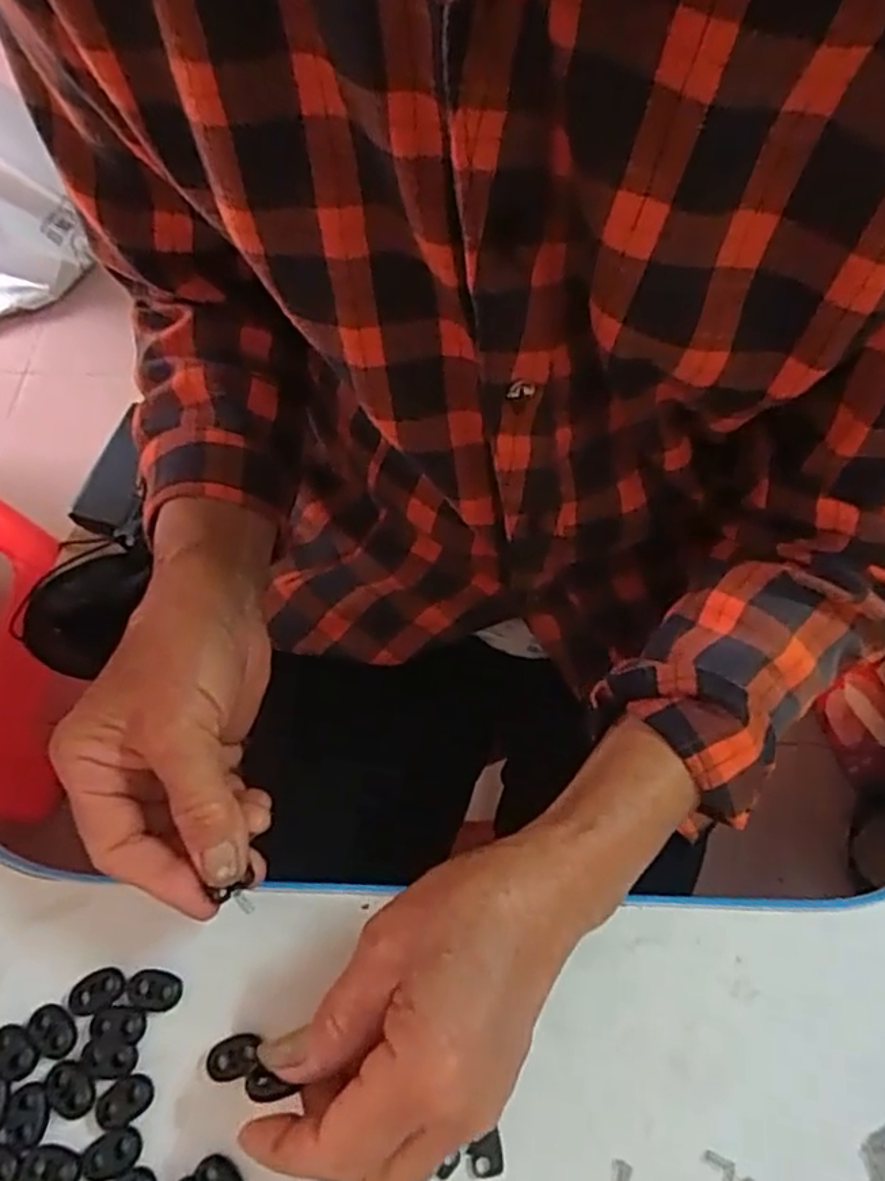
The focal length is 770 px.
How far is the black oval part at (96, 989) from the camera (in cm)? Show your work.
Endpoints: (67, 1006), (125, 978)
Real size ≈ 2.6 cm
Size in pixels = √((125 − 67)² + (1006 − 978)²) = 64 px
Distance = focal length × real size ÷ size in pixels = 770 × 2.6 ÷ 64 = 31.3 cm
